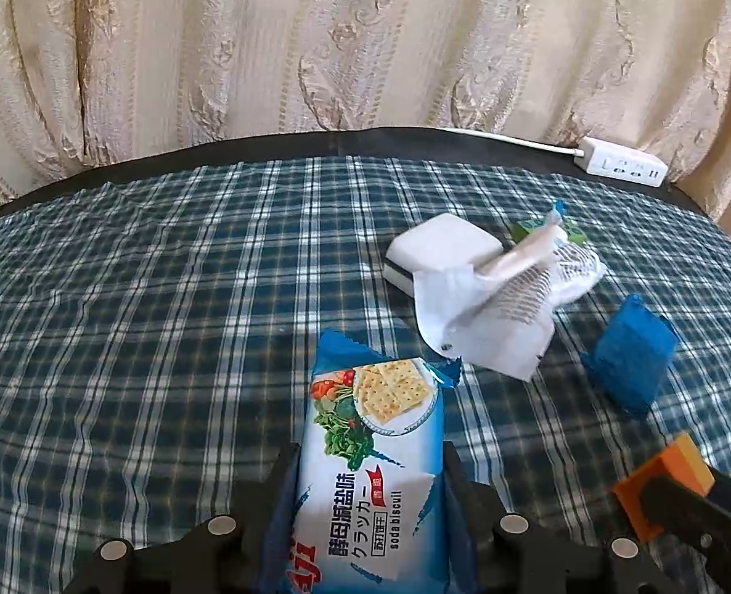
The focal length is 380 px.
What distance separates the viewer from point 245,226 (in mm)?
269

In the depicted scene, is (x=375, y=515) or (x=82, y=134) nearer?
(x=375, y=515)

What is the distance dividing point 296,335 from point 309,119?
30.8 cm

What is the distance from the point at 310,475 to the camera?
98 mm

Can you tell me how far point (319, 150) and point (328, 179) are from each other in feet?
0.23

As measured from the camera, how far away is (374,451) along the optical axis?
10.2 centimetres

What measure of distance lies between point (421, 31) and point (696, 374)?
0.40m

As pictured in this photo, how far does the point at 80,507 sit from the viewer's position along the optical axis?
0.377 feet

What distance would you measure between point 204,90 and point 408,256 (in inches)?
12.18

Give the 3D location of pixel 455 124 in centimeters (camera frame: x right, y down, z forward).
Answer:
(10.5, -21.2, 41.9)

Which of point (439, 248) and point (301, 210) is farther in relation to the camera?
point (301, 210)

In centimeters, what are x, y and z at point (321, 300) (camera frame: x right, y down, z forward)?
(-2.5, 0.2, 21.5)

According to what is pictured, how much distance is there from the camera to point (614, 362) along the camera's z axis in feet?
0.55

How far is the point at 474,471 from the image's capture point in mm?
143

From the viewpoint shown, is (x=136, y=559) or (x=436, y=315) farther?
(x=436, y=315)

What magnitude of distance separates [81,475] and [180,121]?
0.37 metres

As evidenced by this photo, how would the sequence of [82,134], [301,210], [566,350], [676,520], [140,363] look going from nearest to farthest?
[676,520] → [140,363] → [566,350] → [301,210] → [82,134]

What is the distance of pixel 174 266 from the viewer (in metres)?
0.23

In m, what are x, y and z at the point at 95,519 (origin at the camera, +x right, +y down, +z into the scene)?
(-0.120, 0.090, 0.113)

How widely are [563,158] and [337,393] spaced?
1.554 feet

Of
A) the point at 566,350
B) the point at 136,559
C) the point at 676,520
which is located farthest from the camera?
the point at 566,350

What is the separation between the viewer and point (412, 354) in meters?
0.19

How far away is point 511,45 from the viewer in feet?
1.11
